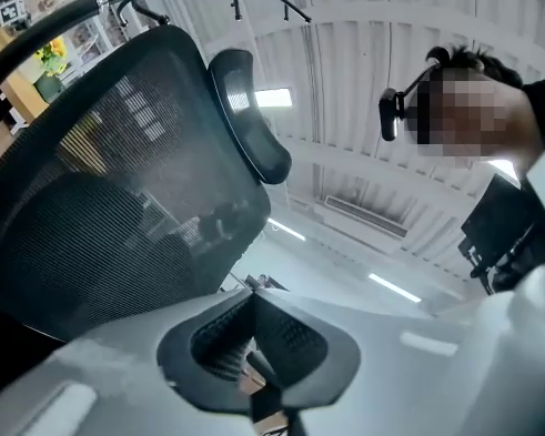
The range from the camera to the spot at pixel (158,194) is 21.3 cm.
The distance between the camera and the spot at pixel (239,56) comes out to 23.6 cm.
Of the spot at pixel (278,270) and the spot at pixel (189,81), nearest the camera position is the spot at pixel (189,81).
